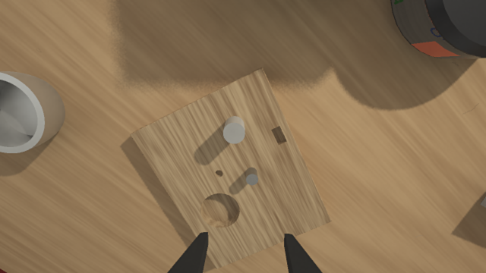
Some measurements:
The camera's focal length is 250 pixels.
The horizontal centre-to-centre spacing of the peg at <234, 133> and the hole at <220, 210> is 61 mm.
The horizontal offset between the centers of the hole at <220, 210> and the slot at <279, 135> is 66 mm.
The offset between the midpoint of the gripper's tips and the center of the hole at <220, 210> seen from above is 31 mm.
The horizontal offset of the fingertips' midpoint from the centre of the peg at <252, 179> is 5 mm.
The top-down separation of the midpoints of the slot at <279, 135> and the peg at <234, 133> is 28 mm.
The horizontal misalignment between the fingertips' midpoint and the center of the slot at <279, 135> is 35 mm.
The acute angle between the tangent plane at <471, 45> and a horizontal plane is 43 degrees.
